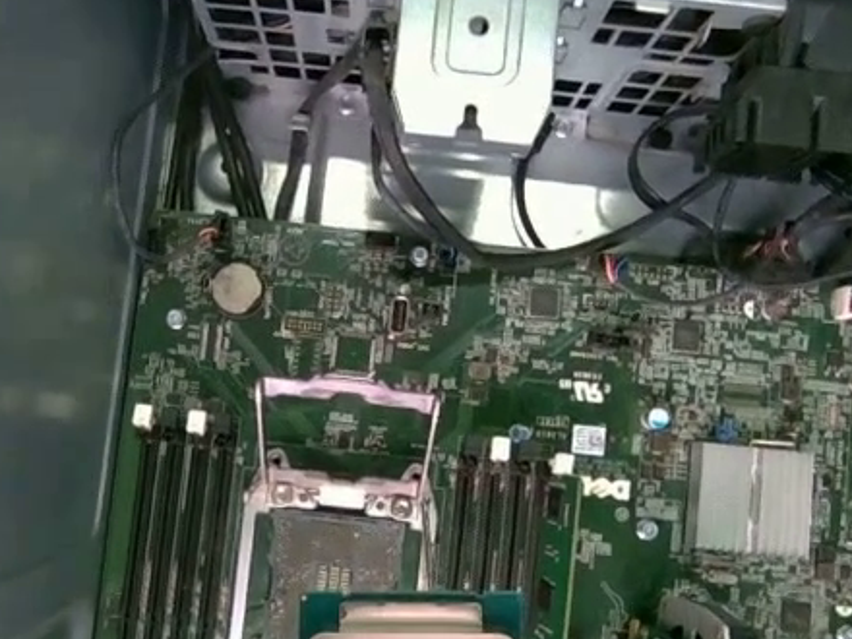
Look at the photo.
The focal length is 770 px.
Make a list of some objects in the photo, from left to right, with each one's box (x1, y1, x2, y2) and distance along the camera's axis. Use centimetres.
1. black cable: [110, 48, 209, 263]; 29.4 cm
2. black cable: [273, 39, 360, 221]; 32.7 cm
3. black memory slot: [441, 457, 476, 589]; 29.7 cm
4. black cable: [511, 112, 556, 250]; 31.7 cm
5. silver heatsink: [685, 441, 815, 560]; 29.2 cm

